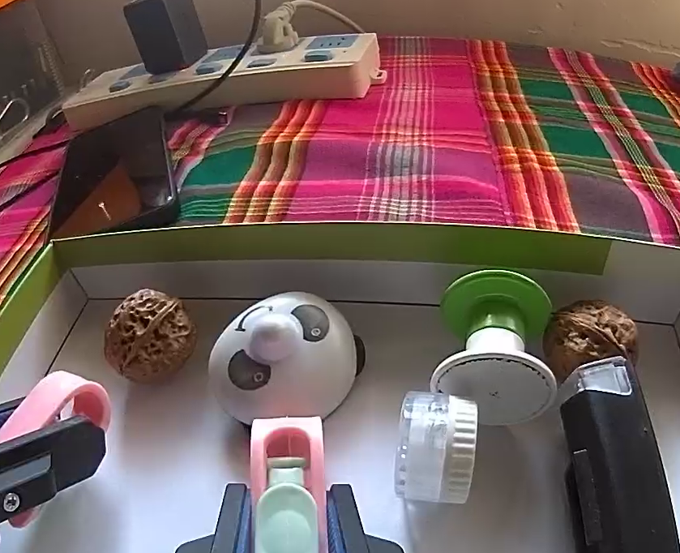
the spot at pixel (327,92) vs the spot at pixel (484,398), which is further away
Answer: The spot at pixel (327,92).
What's the z-distance of the spot at pixel (603,469) from the camera? A rough figure will do.
Answer: 4 inches.
Quick one: depth of the spot at pixel (173,375)? A rough figure will do.
Answer: 6 inches.
Could you tell me how far apart the spot at pixel (554,23) and the spot at pixel (173,375) really are? A rough figure will do.
Answer: 17 inches.
